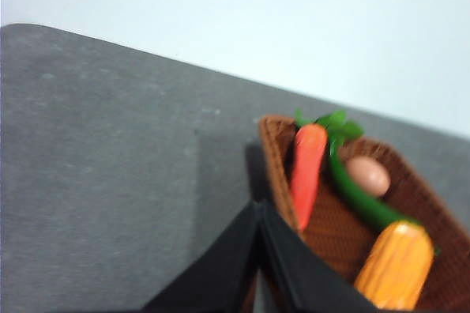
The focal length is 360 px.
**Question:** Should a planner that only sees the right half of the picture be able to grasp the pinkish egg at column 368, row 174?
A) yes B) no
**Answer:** A)

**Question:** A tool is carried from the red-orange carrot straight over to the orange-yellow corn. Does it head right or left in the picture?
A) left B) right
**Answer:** B)

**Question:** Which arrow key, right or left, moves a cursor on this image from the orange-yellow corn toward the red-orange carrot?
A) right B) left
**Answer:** B)

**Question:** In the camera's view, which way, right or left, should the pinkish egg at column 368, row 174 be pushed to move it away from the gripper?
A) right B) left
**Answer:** A)

